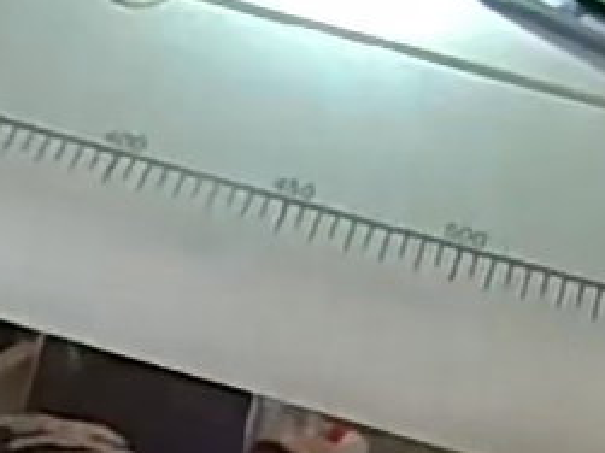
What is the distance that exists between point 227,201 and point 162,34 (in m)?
0.067

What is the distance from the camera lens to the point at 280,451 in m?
1.176

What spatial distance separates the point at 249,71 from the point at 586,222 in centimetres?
11.2

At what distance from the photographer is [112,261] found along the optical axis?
0.427 meters

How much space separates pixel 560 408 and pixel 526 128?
0.089 m

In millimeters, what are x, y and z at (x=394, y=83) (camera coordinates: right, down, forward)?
(28, -44, 466)

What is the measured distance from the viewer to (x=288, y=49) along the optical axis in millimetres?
475

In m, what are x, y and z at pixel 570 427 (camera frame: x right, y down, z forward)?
(0.072, 0.054, 0.413)

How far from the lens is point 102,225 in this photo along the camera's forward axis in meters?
0.433

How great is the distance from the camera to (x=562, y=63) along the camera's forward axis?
1.547ft

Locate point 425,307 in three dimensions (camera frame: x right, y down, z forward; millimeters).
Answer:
(34, 22, 421)

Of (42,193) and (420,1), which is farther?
(420,1)

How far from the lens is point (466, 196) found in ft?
1.446

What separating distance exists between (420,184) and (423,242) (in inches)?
0.73

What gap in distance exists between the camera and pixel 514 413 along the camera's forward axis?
1.358ft

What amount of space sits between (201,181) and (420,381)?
86mm

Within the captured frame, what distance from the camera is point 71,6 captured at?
1.572ft

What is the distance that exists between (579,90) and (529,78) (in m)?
0.016

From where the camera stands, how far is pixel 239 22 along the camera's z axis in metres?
0.482
